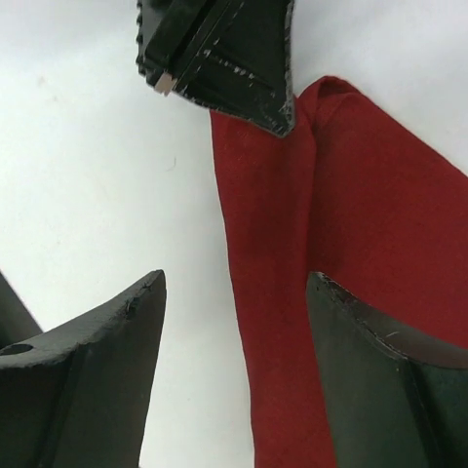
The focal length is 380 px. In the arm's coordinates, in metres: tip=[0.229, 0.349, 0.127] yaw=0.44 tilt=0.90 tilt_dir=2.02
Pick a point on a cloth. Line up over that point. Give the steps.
Cloth: at (347, 199)
Spot straight below the gripper: (234, 261)
Gap right in the image ~ 0.080 m
Gap up in the image ~ 0.042 m
Image right, in the arm's axes = (cos(yaw), sin(yaw)) = (cos(0.44), sin(0.44)) = (0.905, 0.426)
Image up, in the arm's axes = (-sin(yaw), cos(yaw)) = (-0.426, 0.905)
Move = gap right * image right + gap up * image up = 0.080 * (0.905, 0.426) + 0.042 * (-0.426, 0.905) = (0.055, 0.072) m
Goal = tip + move = (0.229, 0.349) + (0.055, 0.072) = (0.284, 0.421) m
Distance to move = sqrt(0.055**2 + 0.072**2) = 0.091 m
Lined up to begin with (within 0.02 m)? 0.091 >= 0.02, so no
